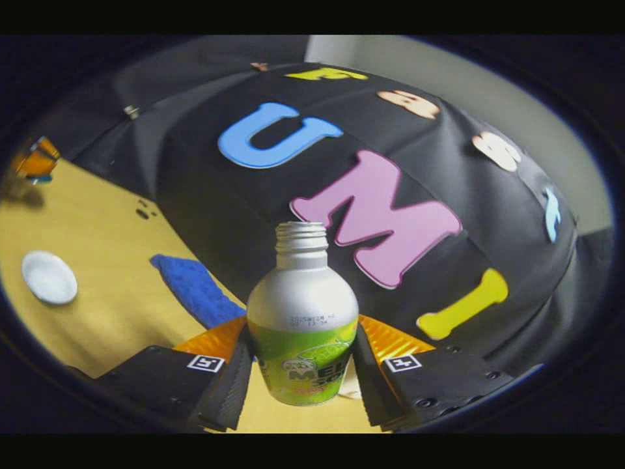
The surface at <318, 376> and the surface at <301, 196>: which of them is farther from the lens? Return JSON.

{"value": "surface at <301, 196>"}

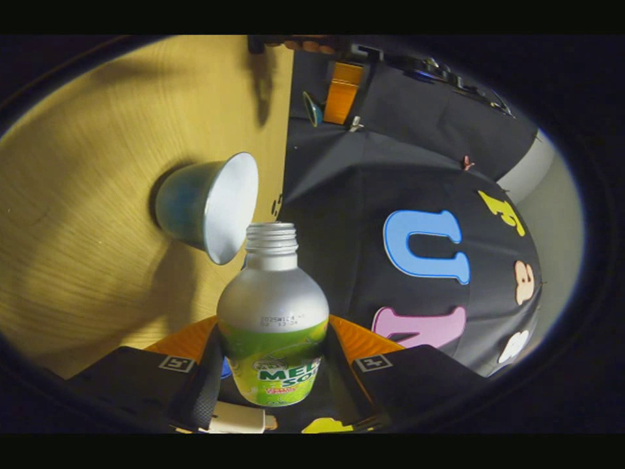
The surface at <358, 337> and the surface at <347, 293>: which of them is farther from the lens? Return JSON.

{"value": "surface at <347, 293>"}

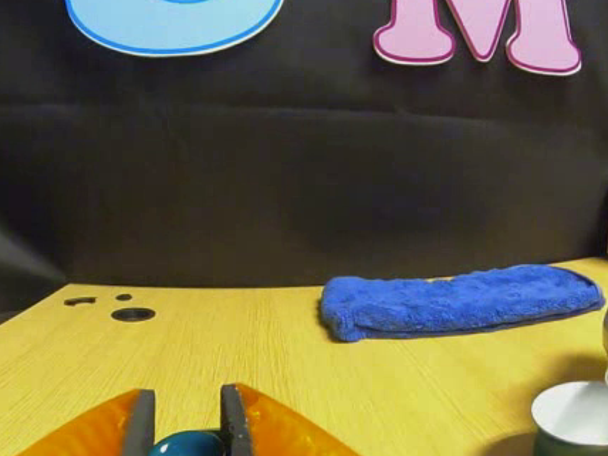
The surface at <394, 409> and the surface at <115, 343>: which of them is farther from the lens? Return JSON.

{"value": "surface at <115, 343>"}

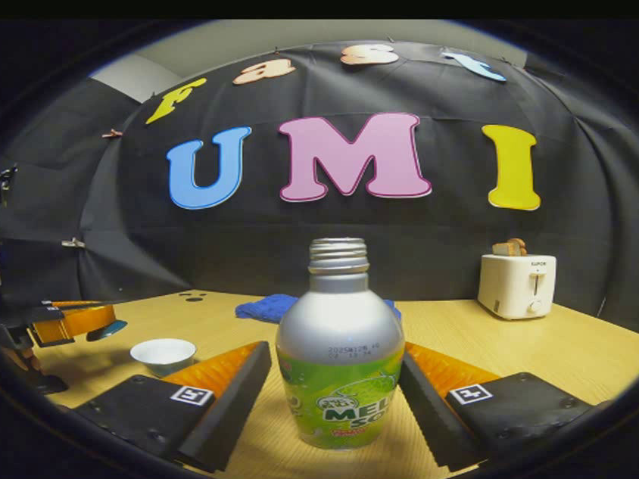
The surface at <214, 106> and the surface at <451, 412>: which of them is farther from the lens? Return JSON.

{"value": "surface at <214, 106>"}

